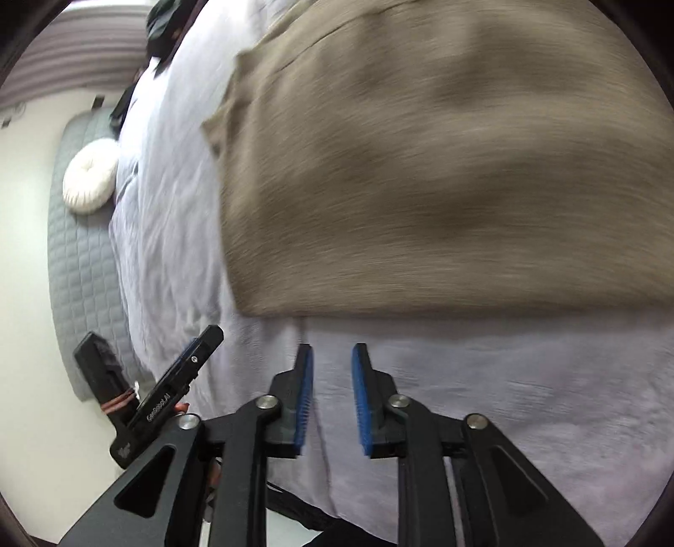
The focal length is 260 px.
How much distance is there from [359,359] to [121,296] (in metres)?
1.19

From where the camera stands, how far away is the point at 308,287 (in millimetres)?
163

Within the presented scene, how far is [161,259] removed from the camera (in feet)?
1.21

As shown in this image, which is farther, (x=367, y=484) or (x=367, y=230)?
(x=367, y=484)

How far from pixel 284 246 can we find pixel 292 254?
10 mm

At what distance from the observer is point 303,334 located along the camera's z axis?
0.599 ft

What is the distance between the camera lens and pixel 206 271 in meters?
0.27

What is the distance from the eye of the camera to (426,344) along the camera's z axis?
0.13 metres

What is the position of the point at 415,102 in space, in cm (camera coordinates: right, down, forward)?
(4.1, -9.2, 10.2)

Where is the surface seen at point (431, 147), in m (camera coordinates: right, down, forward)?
(0.045, -0.064, 0.102)

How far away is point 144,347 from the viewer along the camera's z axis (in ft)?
1.95

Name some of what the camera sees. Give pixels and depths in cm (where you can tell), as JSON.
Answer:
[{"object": "grey quilted headboard", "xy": [80, 269]}, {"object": "white round cushion", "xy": [90, 177]}, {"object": "sweater", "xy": [442, 160], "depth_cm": 10.1}, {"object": "bedspread", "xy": [505, 379], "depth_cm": 10.1}]

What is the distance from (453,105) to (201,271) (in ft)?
0.96

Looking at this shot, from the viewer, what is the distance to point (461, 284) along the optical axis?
10.8 centimetres

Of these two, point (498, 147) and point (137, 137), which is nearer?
point (498, 147)

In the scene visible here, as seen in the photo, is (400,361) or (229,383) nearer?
(400,361)

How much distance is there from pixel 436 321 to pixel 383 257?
42 mm

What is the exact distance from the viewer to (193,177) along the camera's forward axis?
26.7 centimetres
